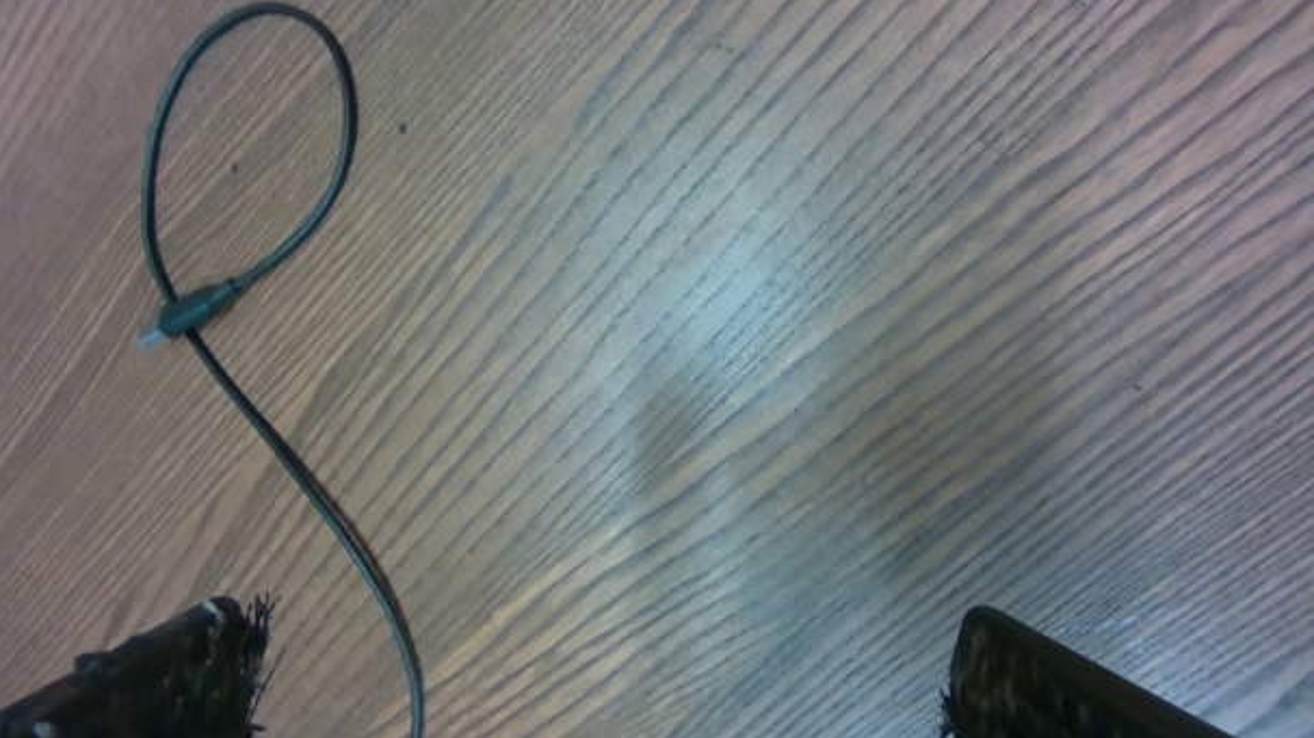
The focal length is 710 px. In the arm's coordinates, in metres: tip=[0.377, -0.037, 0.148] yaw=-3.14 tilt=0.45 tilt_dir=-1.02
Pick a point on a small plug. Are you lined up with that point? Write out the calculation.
Small plug: pixel (195, 308)
Going straight down, the gripper lands at: (726, 459)
Gap right in the image ≈ -0.228 m
Gap up in the image ≈ 0.054 m
Image right, in the arm's axes = (cos(yaw), sin(yaw)) = (cos(-3.14), sin(-3.14)) = (-1.000, -0.002)
Image up, in the arm's axes = (-sin(yaw), cos(yaw)) = (0.002, -1.000)
Move = gap right × image right + gap up × image up = -0.228 × (-1.000, -0.002) + 0.054 × (0.002, -1.000) = (0.228, -0.054) m
Goal = tip + move = (0.377, -0.037) + (0.228, -0.054) = (0.605, -0.091) m
Length of the move = √(0.228² + (-0.054)²) = 0.234 m
Lined up (within 0.02 m)? 0.234 ≥ 0.02, so no
